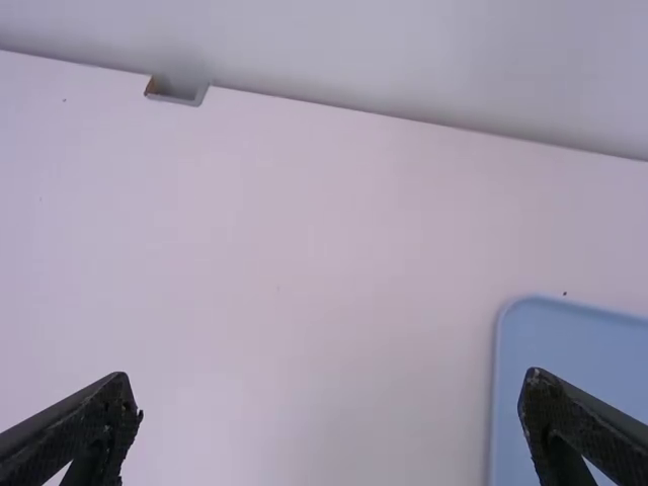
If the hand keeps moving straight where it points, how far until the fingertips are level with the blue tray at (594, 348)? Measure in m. approx. 0.188 m
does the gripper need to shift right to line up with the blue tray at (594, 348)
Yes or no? yes
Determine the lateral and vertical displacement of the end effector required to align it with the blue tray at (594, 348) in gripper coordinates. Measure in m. 0.222 m to the right, 0.145 m down
